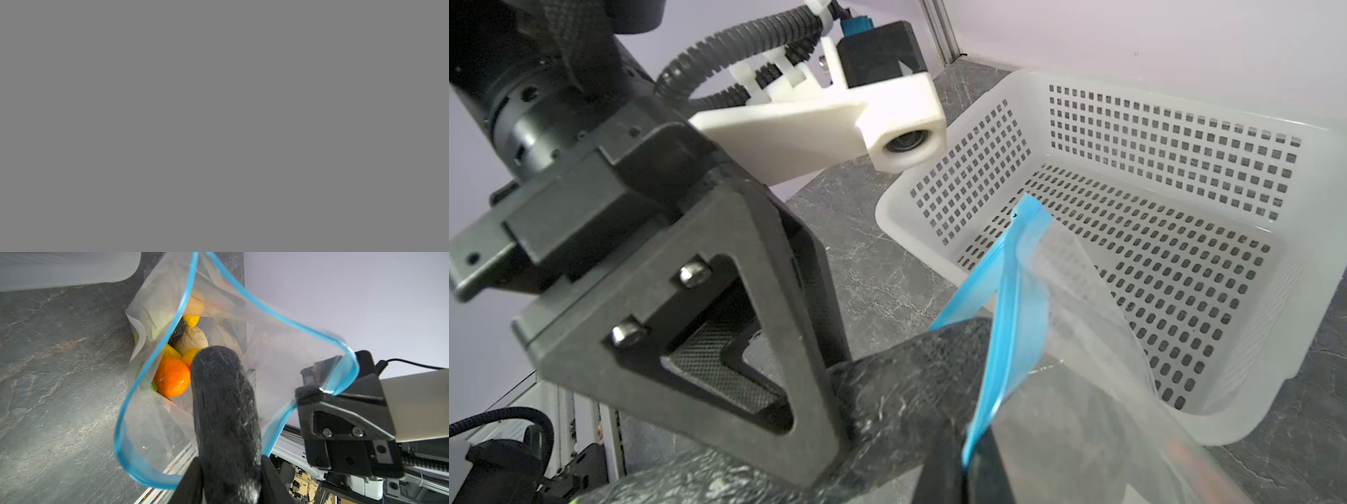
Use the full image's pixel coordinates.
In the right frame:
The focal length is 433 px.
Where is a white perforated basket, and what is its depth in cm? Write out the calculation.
Position in the image: (1204, 200)
Edge pixels: (983, 95), (1325, 314)
Apparent size = √((1325 − 983)² + (314 − 95)²) = 406 px
Real size ≈ 35.9 cm
Distance = focal length × real size / apparent size = 433 × 35.9 / 406 = 38.3 cm
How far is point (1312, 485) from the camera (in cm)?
27.6
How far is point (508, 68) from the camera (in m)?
0.149
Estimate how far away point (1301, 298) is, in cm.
25.5
